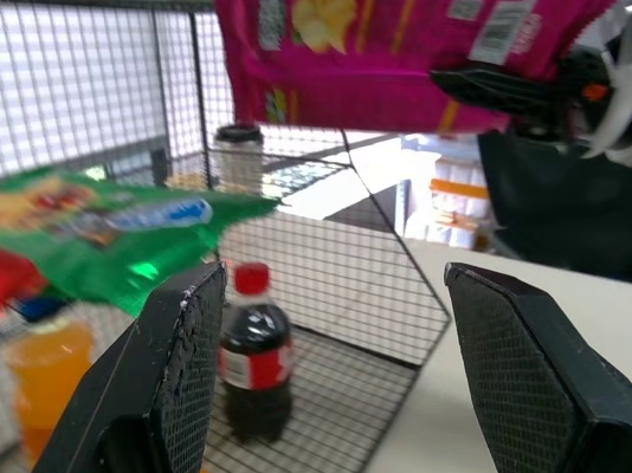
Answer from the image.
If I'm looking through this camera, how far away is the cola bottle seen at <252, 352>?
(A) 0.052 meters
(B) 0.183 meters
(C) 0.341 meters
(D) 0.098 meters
C
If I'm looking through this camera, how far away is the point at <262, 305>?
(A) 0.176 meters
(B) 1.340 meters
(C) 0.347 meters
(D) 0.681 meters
C
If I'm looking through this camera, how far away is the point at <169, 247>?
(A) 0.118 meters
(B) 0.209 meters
B
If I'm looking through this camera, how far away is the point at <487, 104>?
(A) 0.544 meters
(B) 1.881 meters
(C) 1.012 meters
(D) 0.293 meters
D
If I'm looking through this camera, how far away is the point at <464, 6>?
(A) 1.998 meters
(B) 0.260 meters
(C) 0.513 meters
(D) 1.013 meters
B
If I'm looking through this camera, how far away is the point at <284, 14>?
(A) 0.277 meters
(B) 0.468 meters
A
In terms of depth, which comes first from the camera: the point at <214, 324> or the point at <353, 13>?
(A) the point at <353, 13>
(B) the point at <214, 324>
B
